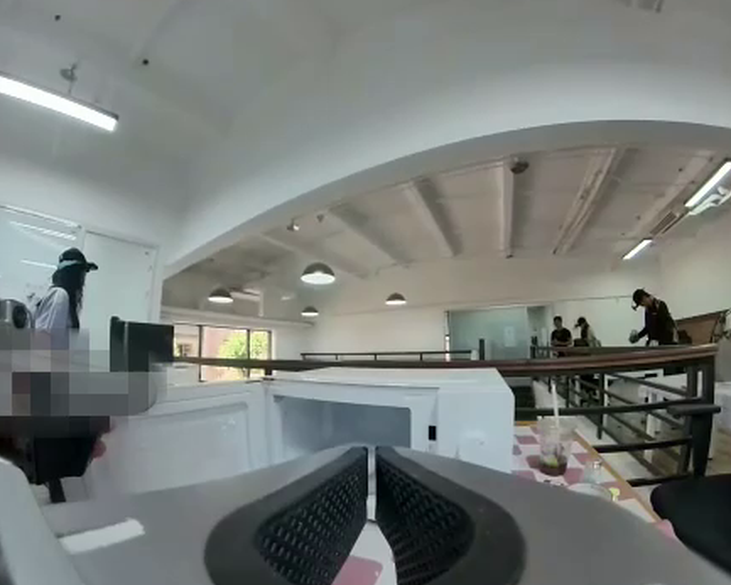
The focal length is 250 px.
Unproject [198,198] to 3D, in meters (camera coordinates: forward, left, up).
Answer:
(3.068, 2.261, 1.308)

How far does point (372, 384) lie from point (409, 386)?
63 millimetres

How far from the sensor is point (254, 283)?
6525 millimetres

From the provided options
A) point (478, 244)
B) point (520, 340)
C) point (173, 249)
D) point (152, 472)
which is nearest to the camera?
point (152, 472)

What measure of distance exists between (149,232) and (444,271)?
6009mm

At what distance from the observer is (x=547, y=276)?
5.040m

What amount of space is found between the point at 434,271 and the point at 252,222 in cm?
495.3

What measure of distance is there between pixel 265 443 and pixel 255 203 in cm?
230.8

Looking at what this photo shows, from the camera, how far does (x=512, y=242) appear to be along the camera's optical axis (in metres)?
5.666

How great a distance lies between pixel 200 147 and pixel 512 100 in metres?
3.934

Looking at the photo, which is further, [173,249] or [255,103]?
[173,249]

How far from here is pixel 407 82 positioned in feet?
5.571

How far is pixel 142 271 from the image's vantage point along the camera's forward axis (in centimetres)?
289.8

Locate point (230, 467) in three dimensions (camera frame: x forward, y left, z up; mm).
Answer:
(377, 252, -317)

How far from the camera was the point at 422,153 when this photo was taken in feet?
4.959

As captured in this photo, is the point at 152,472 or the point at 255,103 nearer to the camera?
the point at 152,472

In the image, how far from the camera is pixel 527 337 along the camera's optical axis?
5152 millimetres

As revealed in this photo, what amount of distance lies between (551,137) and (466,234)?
4964 millimetres

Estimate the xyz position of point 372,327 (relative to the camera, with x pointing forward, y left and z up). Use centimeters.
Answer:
(661.1, -17.6, -90.3)

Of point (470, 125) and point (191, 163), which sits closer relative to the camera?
point (470, 125)

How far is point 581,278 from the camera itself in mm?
4633

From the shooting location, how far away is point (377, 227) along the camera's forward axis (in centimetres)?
588.0

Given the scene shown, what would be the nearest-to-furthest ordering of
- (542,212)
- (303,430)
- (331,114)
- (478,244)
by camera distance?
(303,430)
(331,114)
(542,212)
(478,244)
